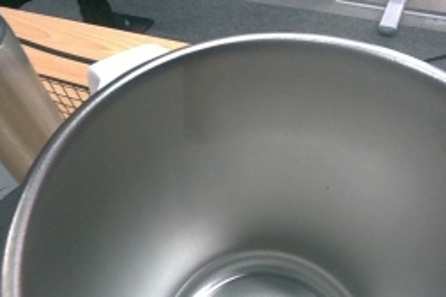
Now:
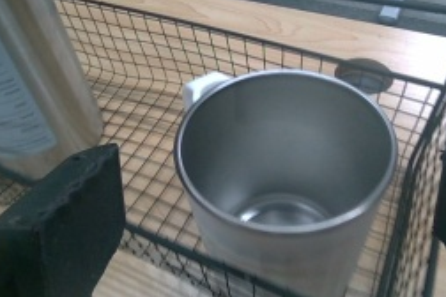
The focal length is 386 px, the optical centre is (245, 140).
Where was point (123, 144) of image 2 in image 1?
hidden
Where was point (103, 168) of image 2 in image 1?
on the gripper
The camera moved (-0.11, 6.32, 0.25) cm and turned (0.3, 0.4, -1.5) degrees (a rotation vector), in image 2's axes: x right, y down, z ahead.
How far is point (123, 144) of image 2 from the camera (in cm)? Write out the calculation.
Same point in image 1: hidden, so can't triangulate
Depth by eye ≈ 29.2 cm
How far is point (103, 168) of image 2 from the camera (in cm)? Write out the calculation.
Same point in image 1: it moves with the camera, so can't triangulate
Depth by eye ≈ 8.2 cm
